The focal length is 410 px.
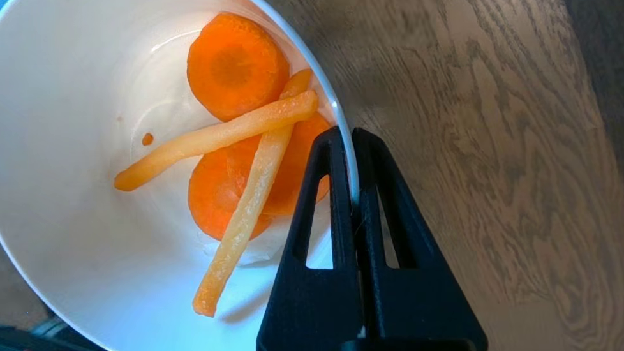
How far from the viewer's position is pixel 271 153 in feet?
0.439

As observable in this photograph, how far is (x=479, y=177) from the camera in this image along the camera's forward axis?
0.654 m

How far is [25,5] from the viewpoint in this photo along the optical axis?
0.113 metres

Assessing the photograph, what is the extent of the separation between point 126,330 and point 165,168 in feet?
0.192

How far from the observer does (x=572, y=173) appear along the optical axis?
0.609 metres

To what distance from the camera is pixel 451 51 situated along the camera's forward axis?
22.35 inches

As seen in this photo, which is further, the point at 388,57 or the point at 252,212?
the point at 388,57

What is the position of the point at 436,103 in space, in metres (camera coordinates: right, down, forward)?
(0.189, -0.109, 0.612)

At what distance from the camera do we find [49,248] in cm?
14.2

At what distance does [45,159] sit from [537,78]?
59.3 cm

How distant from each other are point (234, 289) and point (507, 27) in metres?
0.532

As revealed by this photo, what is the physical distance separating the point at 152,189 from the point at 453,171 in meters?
0.574

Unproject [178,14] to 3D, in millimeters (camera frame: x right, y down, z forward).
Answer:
(-45, -55, 137)

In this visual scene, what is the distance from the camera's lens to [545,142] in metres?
0.596

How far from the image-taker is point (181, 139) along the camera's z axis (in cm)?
15.0

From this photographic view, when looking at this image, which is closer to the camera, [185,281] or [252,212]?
[252,212]

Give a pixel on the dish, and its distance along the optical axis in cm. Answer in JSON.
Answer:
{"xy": [65, 116], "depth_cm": 14.5}

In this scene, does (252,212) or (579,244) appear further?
(579,244)
